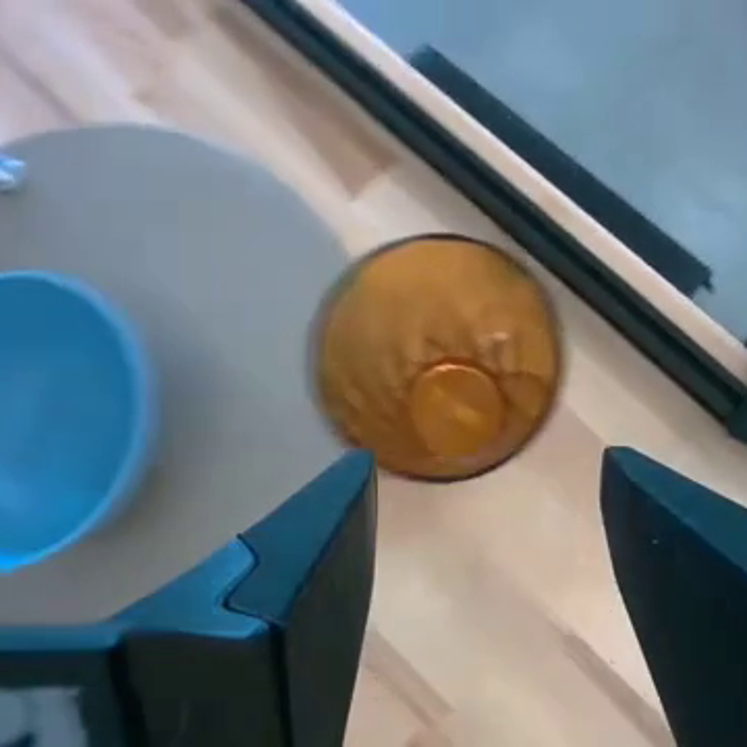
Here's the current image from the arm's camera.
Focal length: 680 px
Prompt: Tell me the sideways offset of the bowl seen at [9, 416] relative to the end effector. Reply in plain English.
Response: Roughly 10.3 inches left.

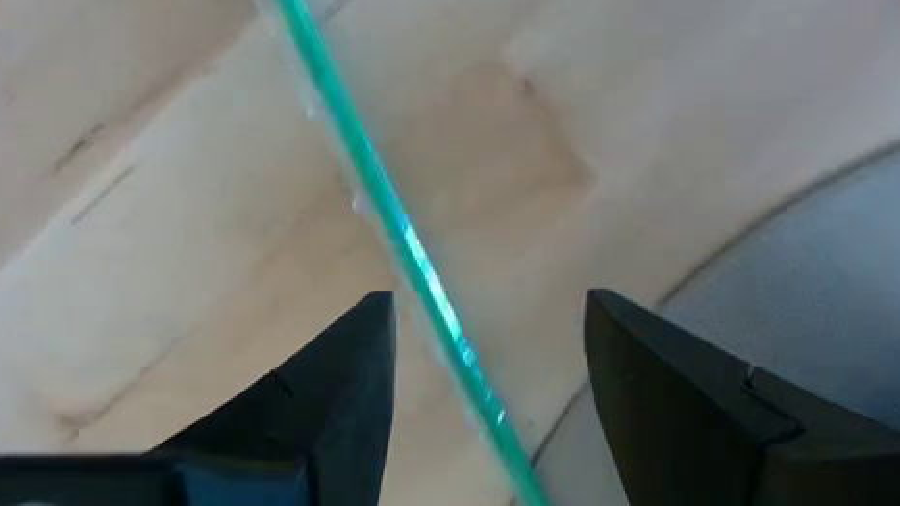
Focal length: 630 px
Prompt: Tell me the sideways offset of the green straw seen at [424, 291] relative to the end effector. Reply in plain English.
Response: Roughly 0.6 inches left.

